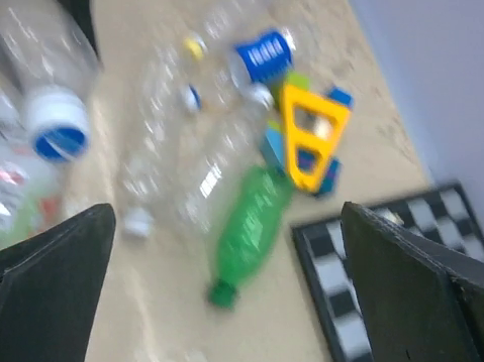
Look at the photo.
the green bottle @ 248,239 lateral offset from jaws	right: 2.0 cm
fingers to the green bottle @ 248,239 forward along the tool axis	12.7 cm
